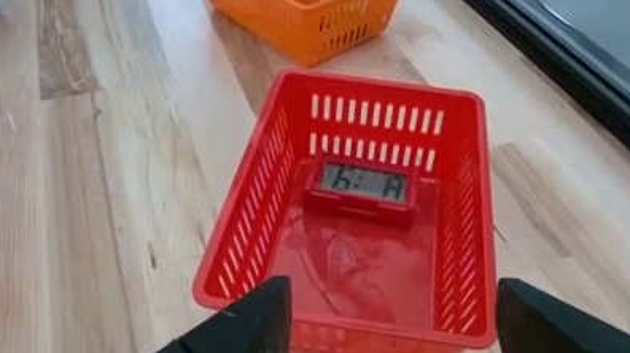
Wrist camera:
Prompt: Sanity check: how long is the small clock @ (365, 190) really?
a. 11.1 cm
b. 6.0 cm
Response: b. 6.0 cm

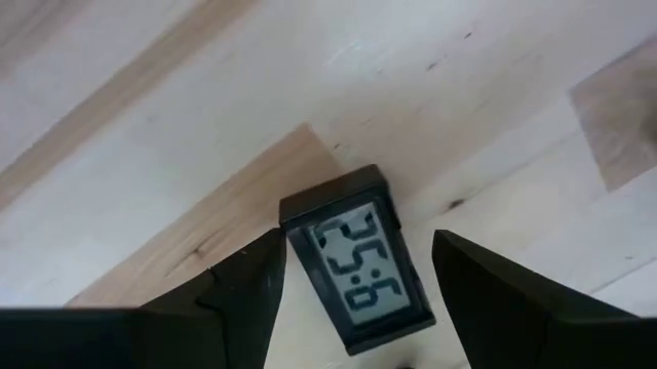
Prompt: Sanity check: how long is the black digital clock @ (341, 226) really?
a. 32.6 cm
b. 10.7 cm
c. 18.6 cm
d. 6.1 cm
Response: d. 6.1 cm

